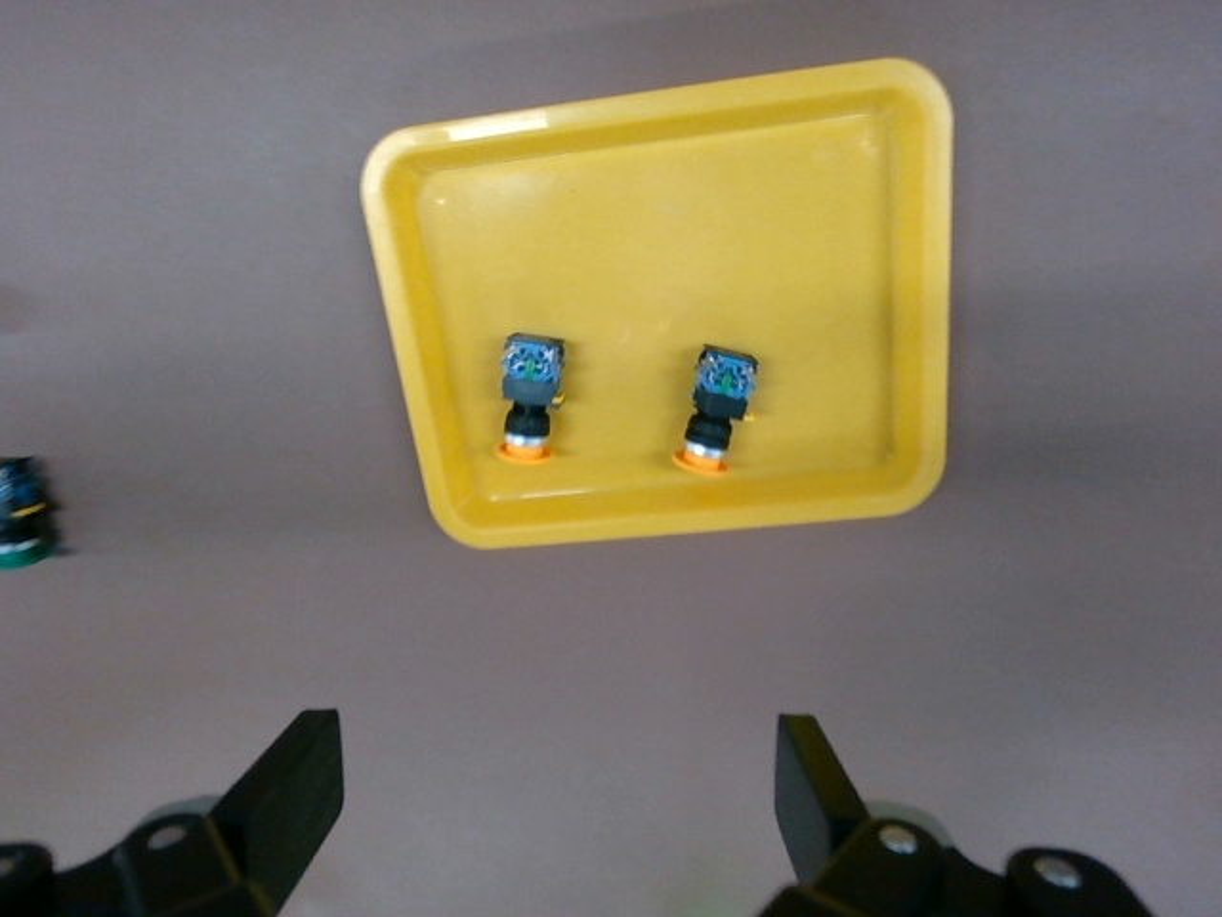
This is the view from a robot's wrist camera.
In this image, is the yellow tray narrower than 14 centimetres?

No

